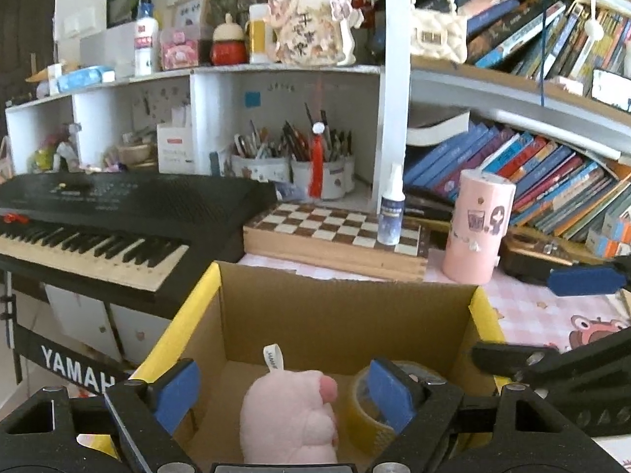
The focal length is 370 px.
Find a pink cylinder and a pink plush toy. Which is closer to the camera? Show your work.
Pink cylinder: at (478, 227), depth: about 47.1 cm
Pink plush toy: at (291, 421), depth: about 23.5 cm
Compare the depths: 23.5 < 47.1
Closer: pink plush toy
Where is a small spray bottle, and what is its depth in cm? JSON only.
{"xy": [392, 207], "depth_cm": 49.3}
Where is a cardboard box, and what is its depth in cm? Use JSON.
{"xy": [348, 310], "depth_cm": 31.8}
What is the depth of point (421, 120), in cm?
76.3
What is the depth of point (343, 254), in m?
0.533
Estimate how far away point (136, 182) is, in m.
0.760
